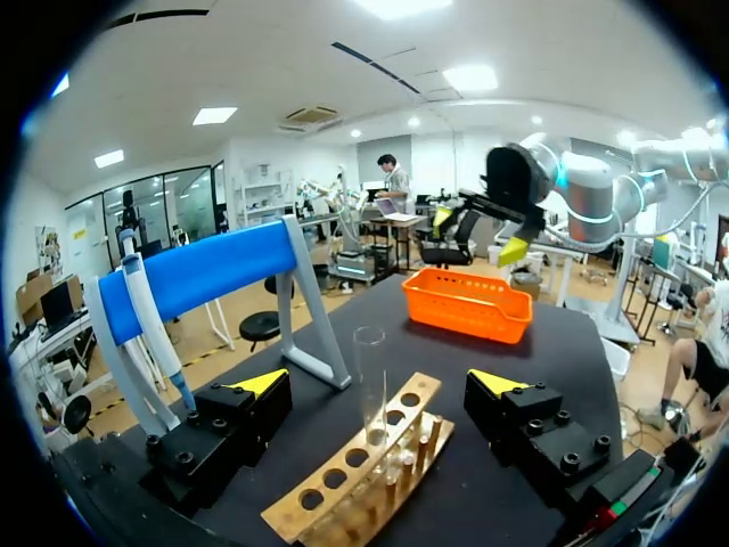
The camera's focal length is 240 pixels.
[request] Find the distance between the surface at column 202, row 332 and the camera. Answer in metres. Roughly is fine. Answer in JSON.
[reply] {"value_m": 1.92}
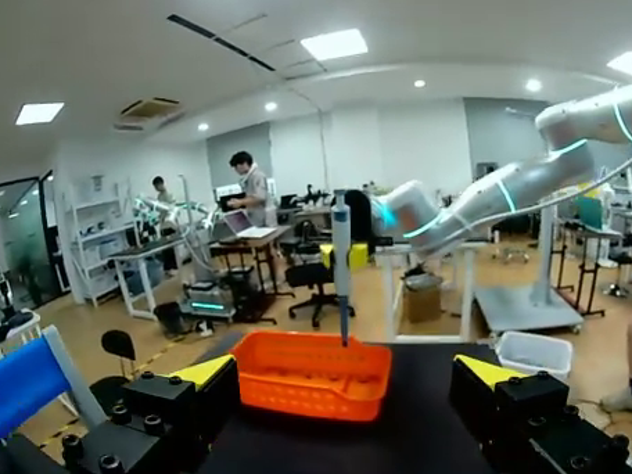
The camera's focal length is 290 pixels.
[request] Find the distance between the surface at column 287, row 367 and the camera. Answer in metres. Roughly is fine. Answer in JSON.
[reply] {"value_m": 0.58}
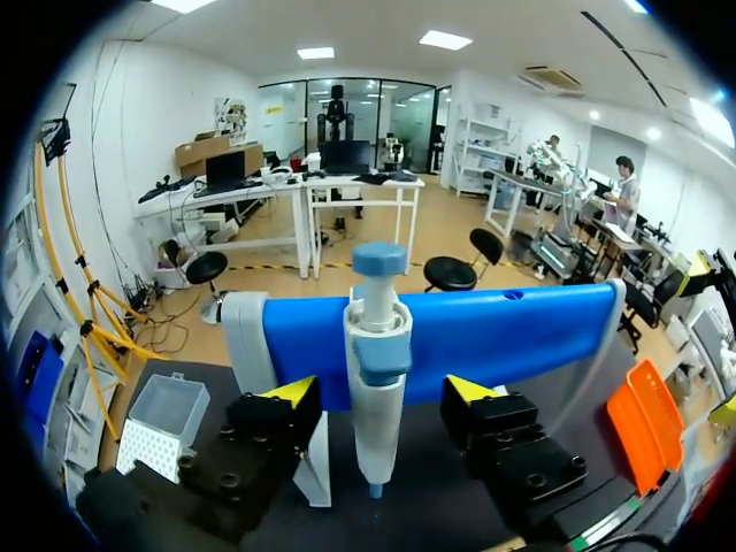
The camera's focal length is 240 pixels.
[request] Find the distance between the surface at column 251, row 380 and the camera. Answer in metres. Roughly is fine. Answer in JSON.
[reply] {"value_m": 0.11}
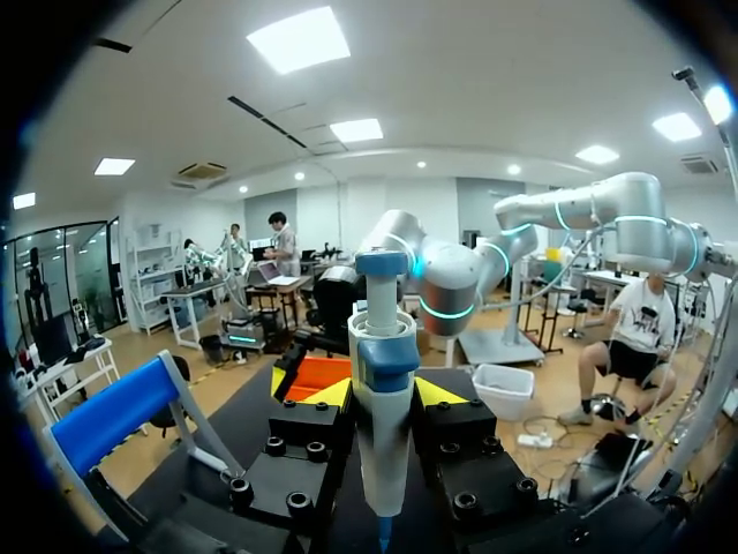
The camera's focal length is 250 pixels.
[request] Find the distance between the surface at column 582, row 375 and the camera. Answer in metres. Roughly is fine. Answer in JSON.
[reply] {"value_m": 1.09}
